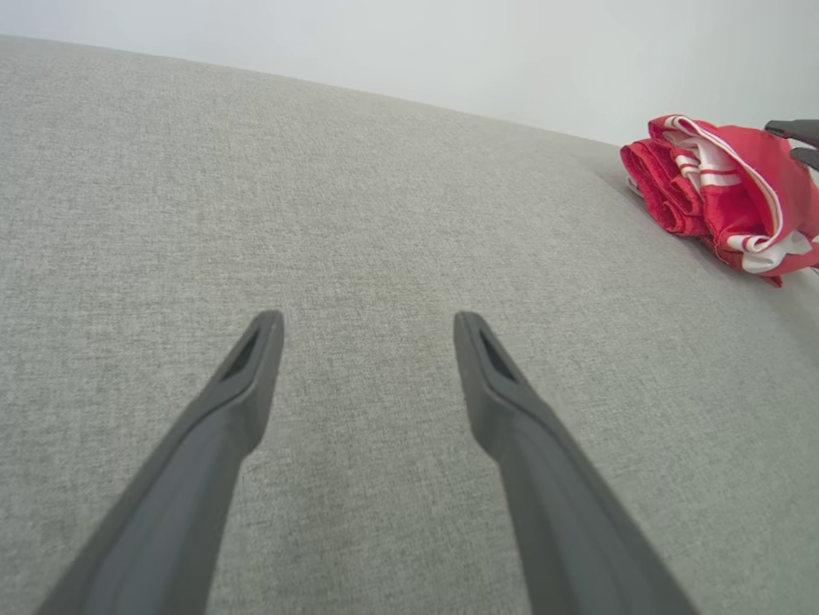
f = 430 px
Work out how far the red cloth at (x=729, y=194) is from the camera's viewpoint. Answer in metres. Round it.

0.31

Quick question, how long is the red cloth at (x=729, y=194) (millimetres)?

151

